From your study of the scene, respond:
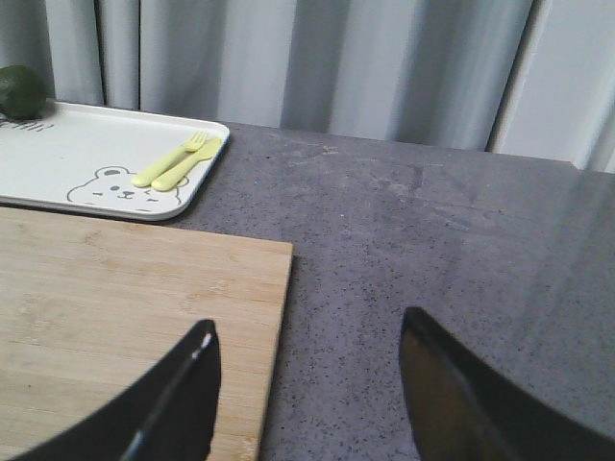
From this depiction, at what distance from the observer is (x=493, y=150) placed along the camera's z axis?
2.464 ft

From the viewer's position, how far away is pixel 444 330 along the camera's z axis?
100 millimetres

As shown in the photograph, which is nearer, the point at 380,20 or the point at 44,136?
the point at 44,136

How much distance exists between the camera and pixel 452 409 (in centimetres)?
7.9

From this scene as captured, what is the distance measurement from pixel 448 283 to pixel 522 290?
6.8cm

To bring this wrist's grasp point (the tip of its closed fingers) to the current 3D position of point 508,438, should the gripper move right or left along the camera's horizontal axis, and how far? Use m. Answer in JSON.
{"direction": "right", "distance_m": 0.024}

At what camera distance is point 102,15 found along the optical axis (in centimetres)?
69.1

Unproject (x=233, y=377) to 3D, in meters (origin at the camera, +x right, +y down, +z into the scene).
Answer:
(-0.045, 0.100, 0.299)

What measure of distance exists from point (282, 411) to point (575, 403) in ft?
0.668

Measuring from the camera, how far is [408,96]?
0.733 metres

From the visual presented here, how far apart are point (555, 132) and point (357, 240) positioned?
1.372 feet

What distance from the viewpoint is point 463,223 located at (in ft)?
1.756

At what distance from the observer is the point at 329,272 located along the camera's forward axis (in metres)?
0.430

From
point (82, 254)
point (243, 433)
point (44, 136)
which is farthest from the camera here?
point (44, 136)

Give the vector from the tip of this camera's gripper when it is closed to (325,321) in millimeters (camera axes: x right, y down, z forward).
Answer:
(13, 49, 258)

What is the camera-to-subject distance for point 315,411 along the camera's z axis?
0.303 metres

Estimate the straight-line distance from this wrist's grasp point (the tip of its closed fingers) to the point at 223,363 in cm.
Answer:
2.3

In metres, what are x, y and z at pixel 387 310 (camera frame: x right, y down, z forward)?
(0.069, 0.076, 0.393)

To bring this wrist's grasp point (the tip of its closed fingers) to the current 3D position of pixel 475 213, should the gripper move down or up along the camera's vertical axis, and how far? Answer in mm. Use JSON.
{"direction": "up", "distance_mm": 39}

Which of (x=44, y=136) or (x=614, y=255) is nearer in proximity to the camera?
(x=614, y=255)

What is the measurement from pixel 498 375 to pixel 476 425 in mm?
18

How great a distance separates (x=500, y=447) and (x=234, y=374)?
260 mm

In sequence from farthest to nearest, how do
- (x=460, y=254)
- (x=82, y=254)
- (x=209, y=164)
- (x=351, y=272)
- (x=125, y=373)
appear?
1. (x=209, y=164)
2. (x=460, y=254)
3. (x=351, y=272)
4. (x=82, y=254)
5. (x=125, y=373)

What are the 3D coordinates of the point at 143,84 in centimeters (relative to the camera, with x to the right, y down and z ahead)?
(-24.9, -21.0, 73.7)

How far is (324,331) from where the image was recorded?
14.32 inches

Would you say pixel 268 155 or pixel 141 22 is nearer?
pixel 268 155

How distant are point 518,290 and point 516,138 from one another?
14.30 inches
